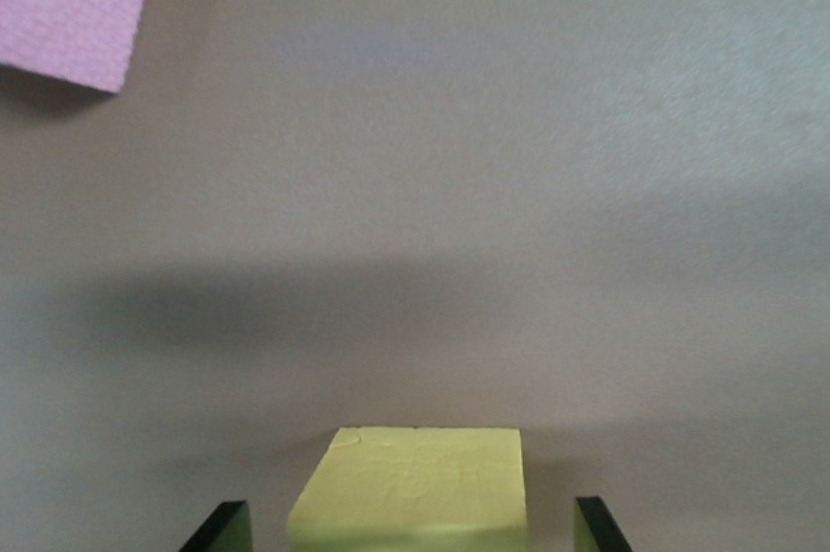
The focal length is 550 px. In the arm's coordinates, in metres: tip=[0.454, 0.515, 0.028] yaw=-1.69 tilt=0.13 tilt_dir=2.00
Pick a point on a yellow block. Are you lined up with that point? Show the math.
Yellow block: pixel (408, 520)
Spot straight below the gripper: (414, 505)
Gap right in the picture ≈ 0.004 m
Gap up in the picture ≈ 0.012 m, ignoring height (the point only appears below the landing spot because of the viewpoint)
Picture right, in the arm's axes = (cos(yaw), sin(yaw)) = (cos(-1.69), sin(-1.69)) = (-0.119, -0.993)
Picture up, in the arm's axes = (-sin(yaw), cos(yaw)) = (0.993, -0.119)
Move = gap right × picture right + gap up × picture up = 0.004 × (-0.119, -0.993) + 0.012 × (0.993, -0.119) = (0.011, -0.005) m
Goal = tip + move = (0.454, 0.515) + (0.011, -0.005) = (0.465, 0.510) m
Distance to move = √(0.011² + (-0.005)²) = 0.012 m
Lined up (within 0.02 m)? 0.012 < 0.02, so yes
